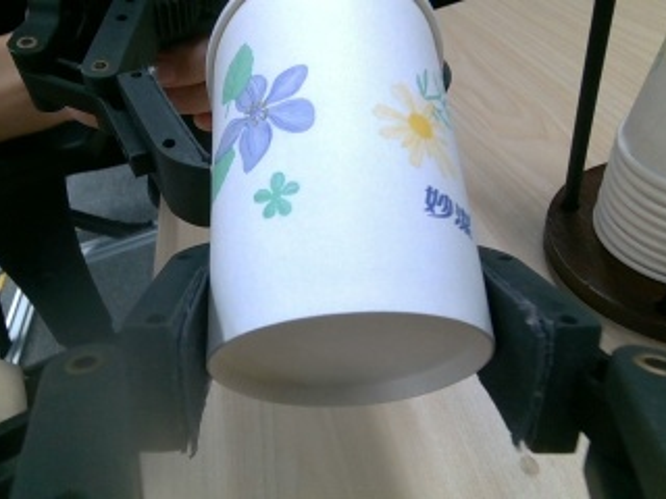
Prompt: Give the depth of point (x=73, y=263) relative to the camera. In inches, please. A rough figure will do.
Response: ~17 in

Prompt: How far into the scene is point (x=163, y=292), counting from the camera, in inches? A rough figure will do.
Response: ~3 in

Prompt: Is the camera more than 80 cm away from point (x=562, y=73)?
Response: no

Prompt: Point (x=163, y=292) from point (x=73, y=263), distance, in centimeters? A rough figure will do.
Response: ~42 cm

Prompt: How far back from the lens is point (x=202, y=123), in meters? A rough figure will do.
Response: ~0.19 m

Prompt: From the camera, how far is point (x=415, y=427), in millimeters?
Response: ~181 mm

